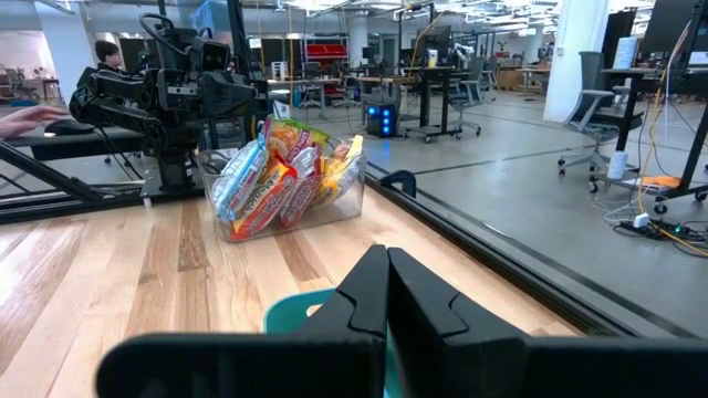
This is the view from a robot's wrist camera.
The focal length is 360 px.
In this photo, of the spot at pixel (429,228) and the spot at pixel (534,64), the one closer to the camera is the spot at pixel (429,228).
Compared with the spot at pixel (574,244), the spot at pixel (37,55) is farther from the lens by 2.16 meters.
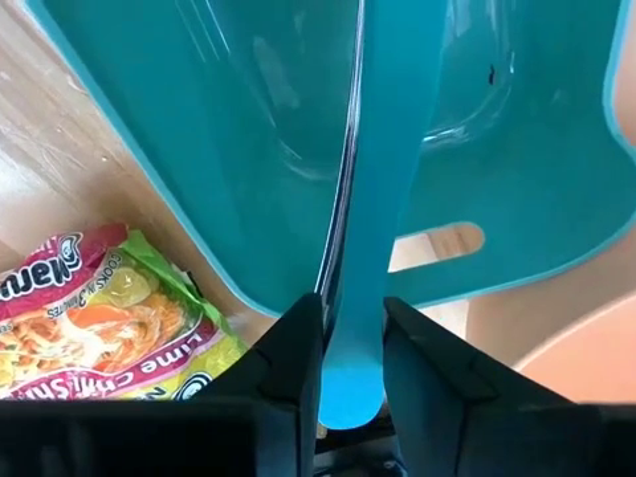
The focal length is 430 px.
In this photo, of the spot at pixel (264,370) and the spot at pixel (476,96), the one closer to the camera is the spot at pixel (264,370).
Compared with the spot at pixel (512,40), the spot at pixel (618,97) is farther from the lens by 0.02 meters.
